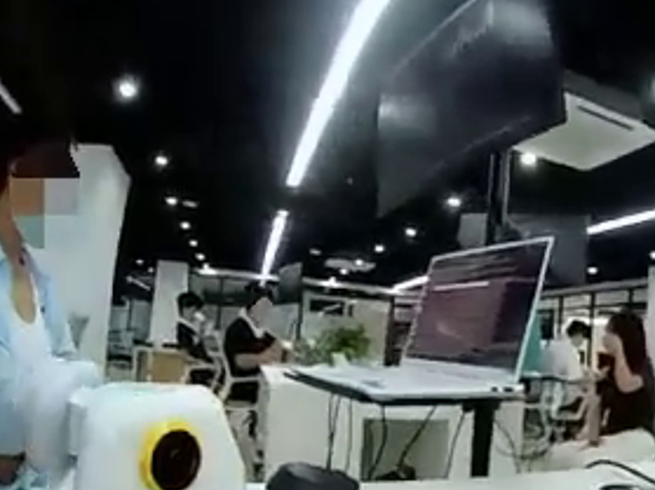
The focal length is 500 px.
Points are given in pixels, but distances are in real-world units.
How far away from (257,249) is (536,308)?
6004mm

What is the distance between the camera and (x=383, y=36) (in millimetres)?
3024

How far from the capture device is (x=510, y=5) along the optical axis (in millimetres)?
719

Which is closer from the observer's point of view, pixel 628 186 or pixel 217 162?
pixel 628 186

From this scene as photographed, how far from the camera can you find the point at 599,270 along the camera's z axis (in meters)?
5.228

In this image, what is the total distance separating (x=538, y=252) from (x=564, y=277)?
51.72 inches

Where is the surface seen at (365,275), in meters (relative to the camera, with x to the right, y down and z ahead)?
(0.483, 0.392, 6.347)

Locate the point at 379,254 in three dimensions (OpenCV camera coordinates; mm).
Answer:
(627, 117, 6025)

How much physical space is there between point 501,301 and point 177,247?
20.311 feet

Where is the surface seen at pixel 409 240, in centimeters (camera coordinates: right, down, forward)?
(95.3, -5.4, 575.6)

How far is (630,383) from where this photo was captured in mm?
1850

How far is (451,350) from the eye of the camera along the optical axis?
0.823m

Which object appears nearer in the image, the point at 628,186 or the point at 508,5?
the point at 508,5

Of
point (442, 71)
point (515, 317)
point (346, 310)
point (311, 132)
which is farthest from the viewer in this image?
point (346, 310)

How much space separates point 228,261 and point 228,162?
5.548 feet

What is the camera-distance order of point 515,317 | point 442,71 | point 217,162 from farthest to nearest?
point 217,162 > point 442,71 > point 515,317

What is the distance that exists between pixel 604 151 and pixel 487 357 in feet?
9.917

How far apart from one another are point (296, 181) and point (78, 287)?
95.76 inches

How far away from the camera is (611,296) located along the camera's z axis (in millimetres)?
5075

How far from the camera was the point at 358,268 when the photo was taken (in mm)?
6340

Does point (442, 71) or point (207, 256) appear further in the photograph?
point (207, 256)

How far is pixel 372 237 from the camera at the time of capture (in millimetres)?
5979

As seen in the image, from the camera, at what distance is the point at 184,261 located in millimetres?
6713
